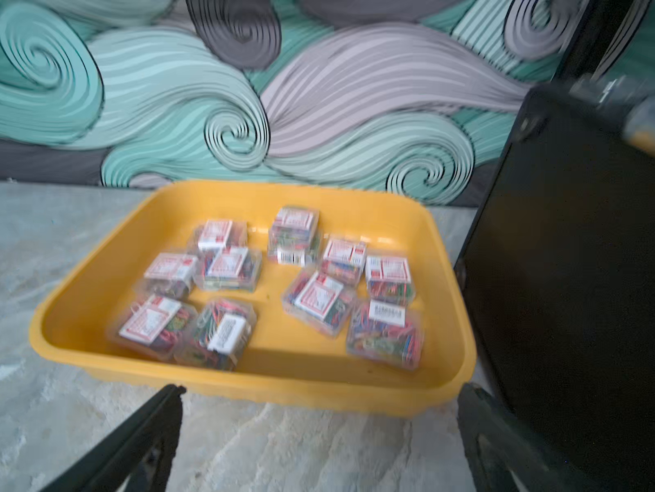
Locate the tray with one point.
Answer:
(237, 384)

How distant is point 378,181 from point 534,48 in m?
0.276

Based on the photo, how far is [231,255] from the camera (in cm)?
33.6

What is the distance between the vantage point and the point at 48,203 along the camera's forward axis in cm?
43.2

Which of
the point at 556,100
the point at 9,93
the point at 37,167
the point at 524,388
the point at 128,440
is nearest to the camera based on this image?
the point at 128,440

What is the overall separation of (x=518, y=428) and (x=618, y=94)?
0.217 m

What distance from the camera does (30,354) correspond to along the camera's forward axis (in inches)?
10.05

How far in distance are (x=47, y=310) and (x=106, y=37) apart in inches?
16.18

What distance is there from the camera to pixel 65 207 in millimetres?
428

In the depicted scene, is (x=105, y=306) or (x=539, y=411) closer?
(x=539, y=411)

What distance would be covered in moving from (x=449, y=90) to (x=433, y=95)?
2.4cm

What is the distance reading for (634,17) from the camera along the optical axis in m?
0.376

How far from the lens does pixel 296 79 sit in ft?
1.417

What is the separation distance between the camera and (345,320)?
11.89 inches

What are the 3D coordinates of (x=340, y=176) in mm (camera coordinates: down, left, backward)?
(-121, -24, -519)

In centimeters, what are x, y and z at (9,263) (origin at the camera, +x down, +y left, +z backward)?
(2.1, 40.8, -33.3)

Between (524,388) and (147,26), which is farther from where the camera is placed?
(147,26)

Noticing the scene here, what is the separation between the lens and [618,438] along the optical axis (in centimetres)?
16.0
